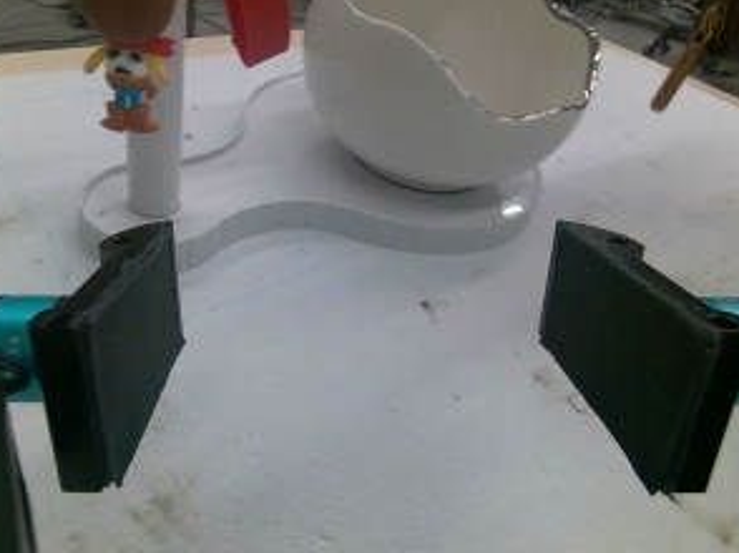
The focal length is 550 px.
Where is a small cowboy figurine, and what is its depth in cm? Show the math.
Location: (134, 69)
Edge pixels: (129, 46), (129, 129)
Size in the image = 129 − 46 = 83 px
Real size ≈ 2.4 cm
Depth = focal length × real size ÷ size in the image = 550 × 2.4 ÷ 83 = 15.9 cm
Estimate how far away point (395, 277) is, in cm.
23.7
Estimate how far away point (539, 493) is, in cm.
17.1
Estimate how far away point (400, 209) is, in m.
0.252
